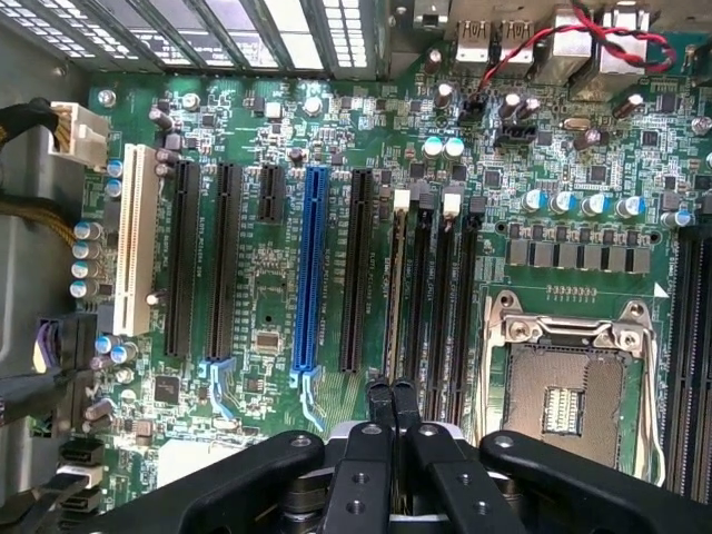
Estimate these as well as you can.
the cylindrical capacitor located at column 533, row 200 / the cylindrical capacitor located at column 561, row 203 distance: 12 millimetres
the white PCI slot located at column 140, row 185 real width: 14 millimetres
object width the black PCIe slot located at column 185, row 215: 12 millimetres
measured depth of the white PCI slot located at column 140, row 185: 192 millimetres
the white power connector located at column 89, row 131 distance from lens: 190 millimetres
